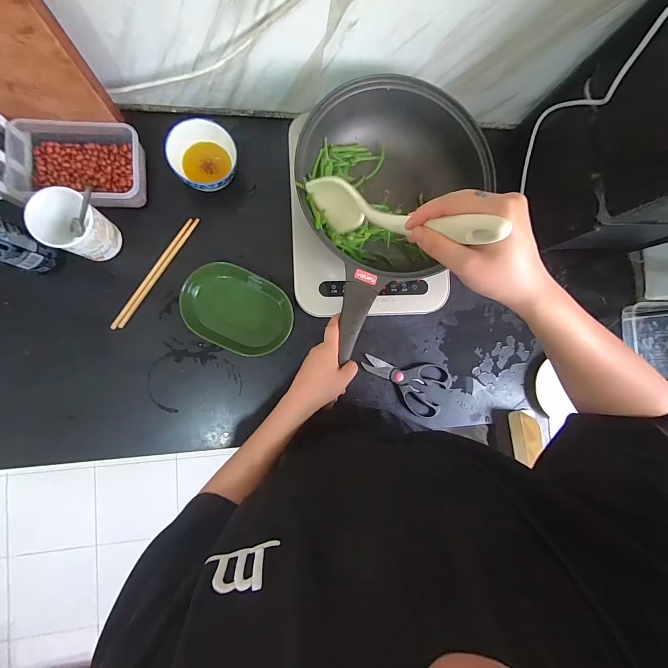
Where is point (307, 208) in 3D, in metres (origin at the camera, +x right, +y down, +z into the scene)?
(-0.040, -0.190, 0.485)

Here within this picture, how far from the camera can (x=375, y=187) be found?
591 mm

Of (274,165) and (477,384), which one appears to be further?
(477,384)

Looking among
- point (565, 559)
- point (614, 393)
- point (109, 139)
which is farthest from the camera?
point (109, 139)

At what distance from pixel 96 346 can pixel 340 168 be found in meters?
0.525

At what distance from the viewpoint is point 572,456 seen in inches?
10.81

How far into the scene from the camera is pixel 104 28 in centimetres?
43.5

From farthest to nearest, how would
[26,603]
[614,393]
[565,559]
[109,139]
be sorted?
[26,603]
[109,139]
[614,393]
[565,559]

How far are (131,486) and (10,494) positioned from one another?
0.406m

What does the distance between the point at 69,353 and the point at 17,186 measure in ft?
0.913

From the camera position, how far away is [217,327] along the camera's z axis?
0.574m

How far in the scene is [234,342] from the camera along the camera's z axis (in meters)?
0.584

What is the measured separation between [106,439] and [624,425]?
68.1cm

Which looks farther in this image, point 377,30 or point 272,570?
point 377,30

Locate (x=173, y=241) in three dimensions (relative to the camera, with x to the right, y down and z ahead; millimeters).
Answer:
(-289, -167, 578)

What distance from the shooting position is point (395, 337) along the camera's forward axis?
631 millimetres

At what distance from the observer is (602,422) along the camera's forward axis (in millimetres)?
289

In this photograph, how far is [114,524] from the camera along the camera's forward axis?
116.4 centimetres

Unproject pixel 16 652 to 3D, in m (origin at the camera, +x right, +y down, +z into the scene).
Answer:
(-1.094, 1.096, 1.104)

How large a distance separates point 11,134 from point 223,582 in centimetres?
69.5

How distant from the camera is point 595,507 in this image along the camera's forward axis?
232mm

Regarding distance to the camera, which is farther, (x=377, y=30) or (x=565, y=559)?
(x=377, y=30)

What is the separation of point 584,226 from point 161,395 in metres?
0.780
